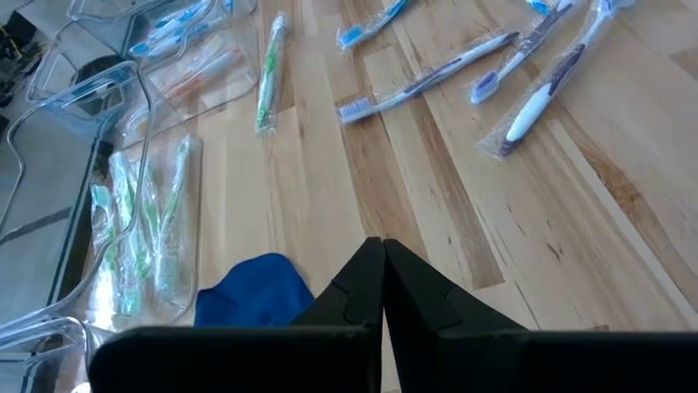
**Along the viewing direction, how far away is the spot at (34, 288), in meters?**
0.374m

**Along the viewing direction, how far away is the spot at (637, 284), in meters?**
0.210m

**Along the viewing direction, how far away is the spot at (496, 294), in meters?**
0.234m

